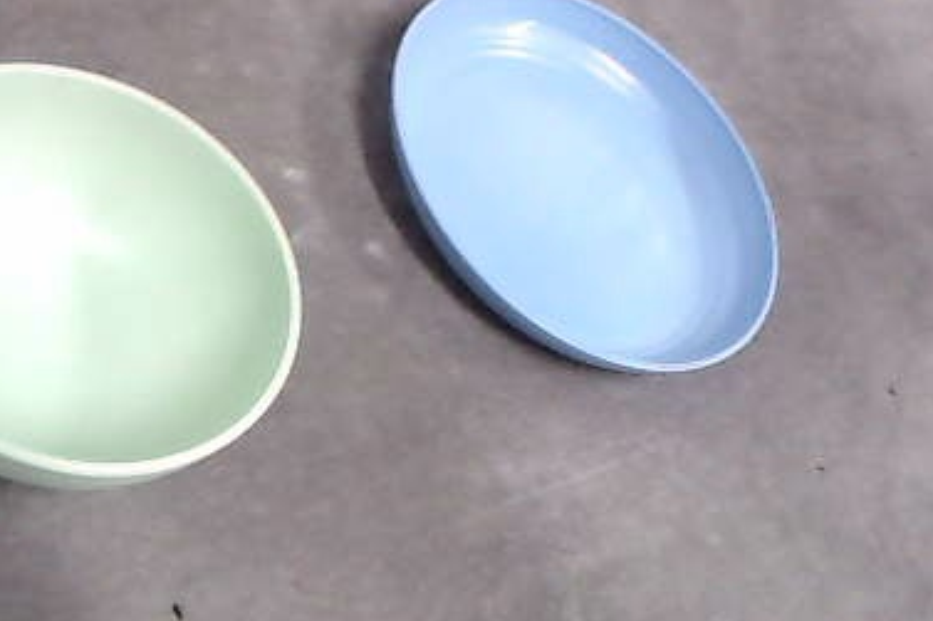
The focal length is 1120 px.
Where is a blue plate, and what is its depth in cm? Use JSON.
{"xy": [587, 186], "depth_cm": 51.6}
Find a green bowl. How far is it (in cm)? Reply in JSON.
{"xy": [65, 275], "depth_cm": 37.7}
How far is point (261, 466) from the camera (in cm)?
38.9
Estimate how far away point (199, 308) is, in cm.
37.4
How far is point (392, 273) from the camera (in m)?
0.449
